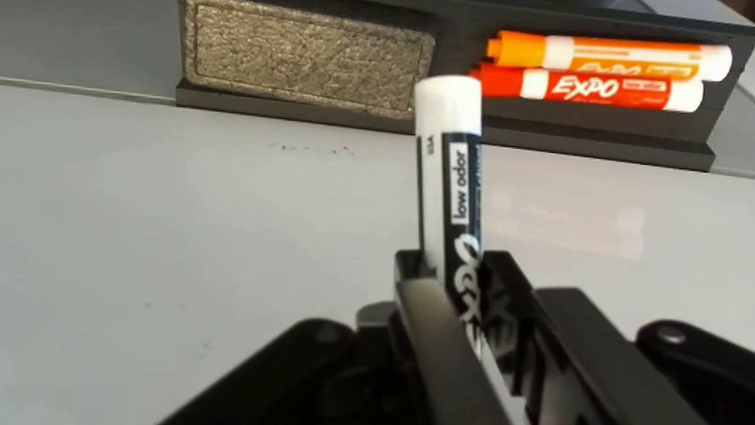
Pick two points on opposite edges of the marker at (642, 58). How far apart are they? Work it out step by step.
Actual size ≈ 12.4 cm
Opposite edges: (487, 48), (731, 64)
Apparent size = √((731 - 487)² + (64 - 48)²) = 245 px
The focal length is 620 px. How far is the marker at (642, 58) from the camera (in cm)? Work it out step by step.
Depth = focal length · actual size / apparent size = 620 · 12.4 / 245 = 31.4 cm
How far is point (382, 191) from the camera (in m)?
0.303
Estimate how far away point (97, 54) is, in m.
0.408
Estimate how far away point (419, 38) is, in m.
0.312
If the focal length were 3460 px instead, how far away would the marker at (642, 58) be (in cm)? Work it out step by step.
Depth = focal length · actual size / apparent size = 3460 · 12.4 / 245 = 175.1 cm
